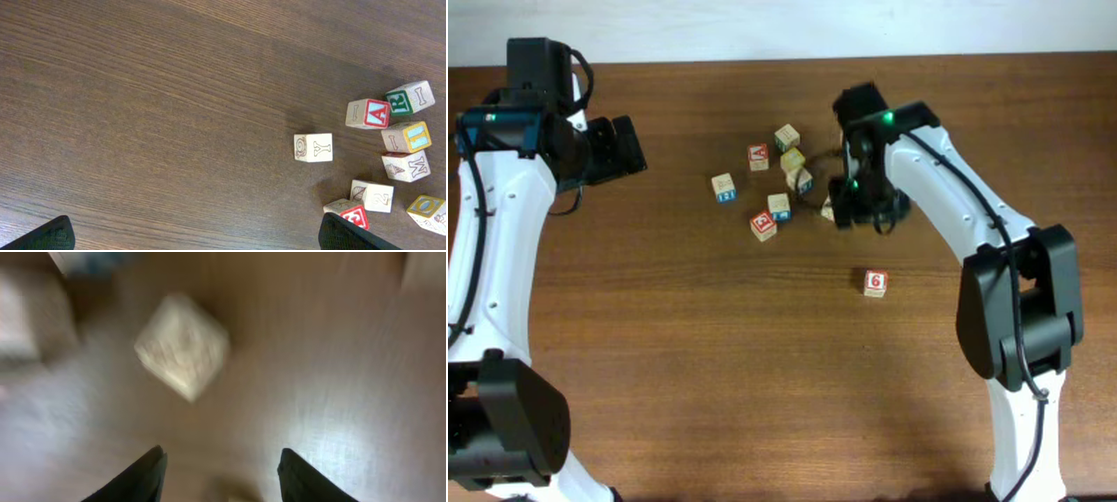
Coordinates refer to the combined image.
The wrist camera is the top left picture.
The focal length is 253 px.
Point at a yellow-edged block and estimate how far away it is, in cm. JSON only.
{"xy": [407, 137], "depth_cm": 28.5}
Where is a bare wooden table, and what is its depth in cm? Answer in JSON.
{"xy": [121, 116], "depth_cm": 27.9}
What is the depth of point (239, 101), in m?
0.294
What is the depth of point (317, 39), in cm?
30.4
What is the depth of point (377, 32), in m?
0.313
